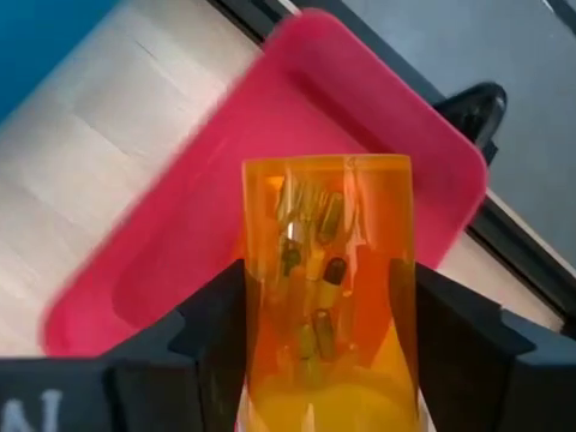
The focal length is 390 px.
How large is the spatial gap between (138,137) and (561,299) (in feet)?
0.998

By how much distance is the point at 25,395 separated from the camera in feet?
0.108

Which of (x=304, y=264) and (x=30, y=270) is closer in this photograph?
(x=304, y=264)

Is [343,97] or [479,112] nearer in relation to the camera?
[343,97]

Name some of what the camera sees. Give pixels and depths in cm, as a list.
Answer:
- orange translucent bottle (327, 287): 8.2 cm
- red bin (297, 144): 24.1 cm

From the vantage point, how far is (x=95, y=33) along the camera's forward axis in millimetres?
216

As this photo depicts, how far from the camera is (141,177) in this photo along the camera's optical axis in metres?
0.218

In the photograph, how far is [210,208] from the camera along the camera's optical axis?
8.89 inches

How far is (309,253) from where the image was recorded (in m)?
0.082

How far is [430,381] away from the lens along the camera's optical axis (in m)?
0.082

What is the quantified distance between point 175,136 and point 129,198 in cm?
4.5

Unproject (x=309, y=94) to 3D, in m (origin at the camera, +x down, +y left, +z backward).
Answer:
(-0.075, -0.013, -0.238)

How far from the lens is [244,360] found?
8.2 cm

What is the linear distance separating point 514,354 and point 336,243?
0.037 meters

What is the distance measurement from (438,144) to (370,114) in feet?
0.142

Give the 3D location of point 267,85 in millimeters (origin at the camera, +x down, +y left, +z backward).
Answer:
(-78, 13, -229)

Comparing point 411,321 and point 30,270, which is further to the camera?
point 30,270

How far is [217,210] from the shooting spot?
0.227 meters
